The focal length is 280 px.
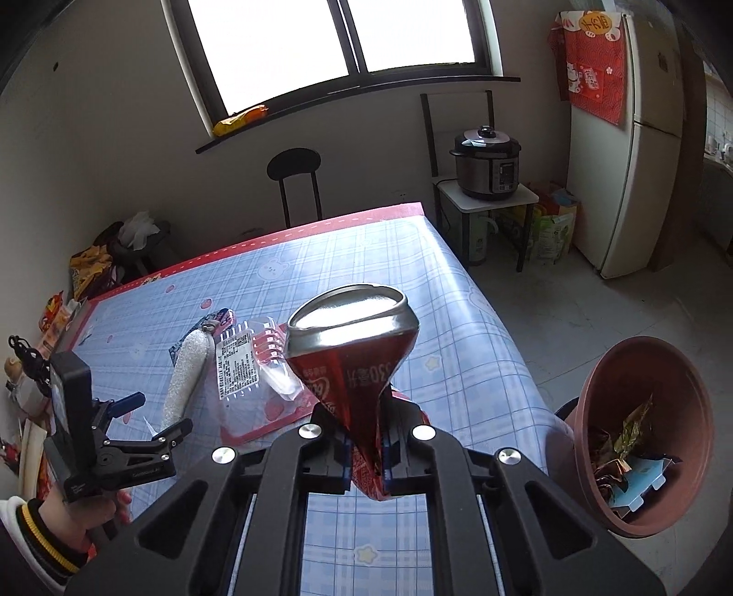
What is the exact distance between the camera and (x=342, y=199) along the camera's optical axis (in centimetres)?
131.8

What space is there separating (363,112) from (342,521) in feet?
4.326

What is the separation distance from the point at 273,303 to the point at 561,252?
1.494 meters

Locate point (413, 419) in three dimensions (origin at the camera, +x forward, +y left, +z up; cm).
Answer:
(8.7, -1.6, -3.8)

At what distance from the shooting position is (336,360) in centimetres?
8.0

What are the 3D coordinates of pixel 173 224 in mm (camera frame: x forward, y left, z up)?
(1216, 1023, 432)

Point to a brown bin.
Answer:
(642, 439)

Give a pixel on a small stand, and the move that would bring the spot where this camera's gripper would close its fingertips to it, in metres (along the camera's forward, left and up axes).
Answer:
(489, 203), offset (0.859, -0.488, 0.436)

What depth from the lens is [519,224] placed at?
1195mm

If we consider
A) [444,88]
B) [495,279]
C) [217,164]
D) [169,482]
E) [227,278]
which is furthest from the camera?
[495,279]

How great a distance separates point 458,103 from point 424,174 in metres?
0.410

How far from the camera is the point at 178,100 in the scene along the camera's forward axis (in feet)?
2.621

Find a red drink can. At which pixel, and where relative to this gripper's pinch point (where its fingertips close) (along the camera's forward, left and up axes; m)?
(352, 344), offset (-0.049, 0.005, 0.025)

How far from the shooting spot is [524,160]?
3.982 feet

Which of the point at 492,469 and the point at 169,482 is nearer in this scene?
the point at 492,469

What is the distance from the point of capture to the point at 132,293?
1.945 ft

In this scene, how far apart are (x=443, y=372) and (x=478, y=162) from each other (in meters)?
0.942

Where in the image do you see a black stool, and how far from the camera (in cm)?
[294, 164], 99.1 cm

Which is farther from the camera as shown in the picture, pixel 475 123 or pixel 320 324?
pixel 475 123

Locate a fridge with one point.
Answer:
(642,151)

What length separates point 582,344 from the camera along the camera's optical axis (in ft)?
3.034

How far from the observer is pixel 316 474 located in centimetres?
6.7
